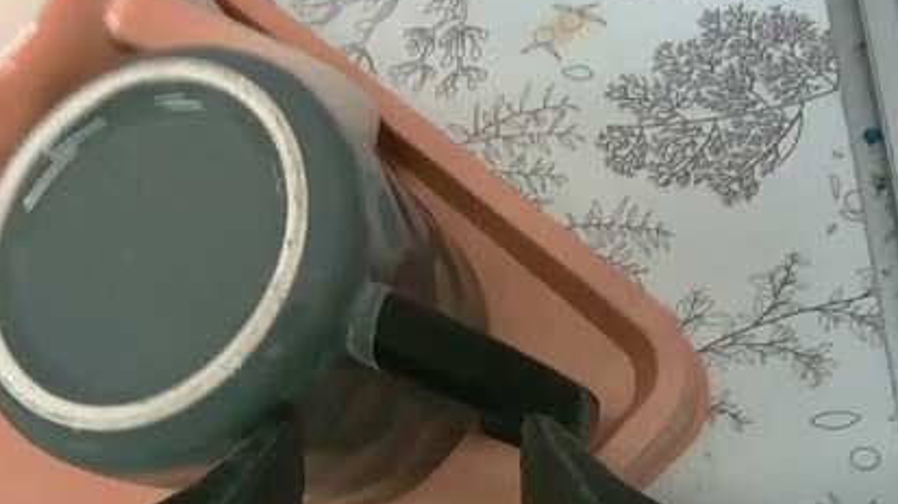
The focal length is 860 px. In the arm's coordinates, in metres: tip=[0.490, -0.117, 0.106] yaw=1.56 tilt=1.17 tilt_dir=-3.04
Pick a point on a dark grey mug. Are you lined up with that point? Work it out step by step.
Dark grey mug: pixel (201, 261)
Going straight down, the gripper lands at: (486, 479)
Error right in the picture ≈ -0.032 m
Error up in the picture ≈ 0.029 m
Picture right, in the arm's axes = (cos(yaw), sin(yaw)) = (cos(1.56), sin(1.56)) = (0.011, 1.000)
Picture up, in the arm's axes = (-sin(yaw), cos(yaw)) = (-1.000, 0.011)
Move = error right × picture right + error up × picture up = -0.032 × (0.011, 1.000) + 0.029 × (-1.000, 0.011) = (-0.029, -0.032) m
Target = tip + move = (0.490, -0.117) + (-0.029, -0.032) = (0.461, -0.149) m
Length of the move = √((-0.029)² + (-0.032)²) = 0.043 m
Lined up (within 0.02 m)? 0.043 ≥ 0.02, so no
